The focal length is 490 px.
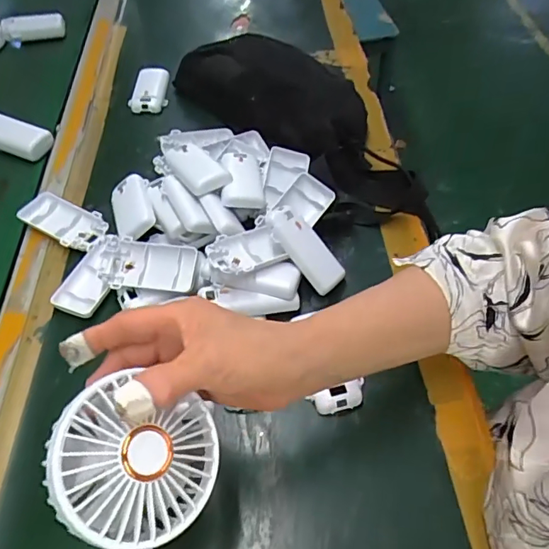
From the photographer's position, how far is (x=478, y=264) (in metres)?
0.348

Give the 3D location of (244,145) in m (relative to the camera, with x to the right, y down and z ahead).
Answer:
(-0.036, -0.155, 0.587)

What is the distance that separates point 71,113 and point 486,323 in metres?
0.599

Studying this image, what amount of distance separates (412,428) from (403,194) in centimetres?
25.4

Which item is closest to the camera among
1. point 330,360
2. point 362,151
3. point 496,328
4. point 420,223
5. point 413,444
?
point 330,360

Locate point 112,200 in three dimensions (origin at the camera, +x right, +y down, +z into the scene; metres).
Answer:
(-0.181, -0.083, 0.551)

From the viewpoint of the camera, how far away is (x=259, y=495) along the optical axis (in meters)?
0.375

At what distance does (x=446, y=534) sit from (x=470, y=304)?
172 millimetres

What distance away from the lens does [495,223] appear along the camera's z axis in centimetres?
36.2

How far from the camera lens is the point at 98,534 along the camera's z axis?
230 mm

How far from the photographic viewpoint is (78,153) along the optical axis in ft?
2.014

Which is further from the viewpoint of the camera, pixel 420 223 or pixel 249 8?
pixel 249 8

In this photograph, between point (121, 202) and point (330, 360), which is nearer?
point (330, 360)

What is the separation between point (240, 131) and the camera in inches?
24.07

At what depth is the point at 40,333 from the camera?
0.463 metres

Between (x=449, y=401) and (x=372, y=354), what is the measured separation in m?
0.140

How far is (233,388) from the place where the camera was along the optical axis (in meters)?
0.270

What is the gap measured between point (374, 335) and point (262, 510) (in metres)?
0.165

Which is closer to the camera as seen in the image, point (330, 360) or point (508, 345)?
point (330, 360)

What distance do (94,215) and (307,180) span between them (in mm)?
237

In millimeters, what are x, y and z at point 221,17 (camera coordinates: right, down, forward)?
(-94, -453, 861)

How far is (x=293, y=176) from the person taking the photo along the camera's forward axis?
54.9cm

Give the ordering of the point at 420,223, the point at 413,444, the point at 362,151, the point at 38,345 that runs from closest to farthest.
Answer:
the point at 413,444 → the point at 38,345 → the point at 420,223 → the point at 362,151
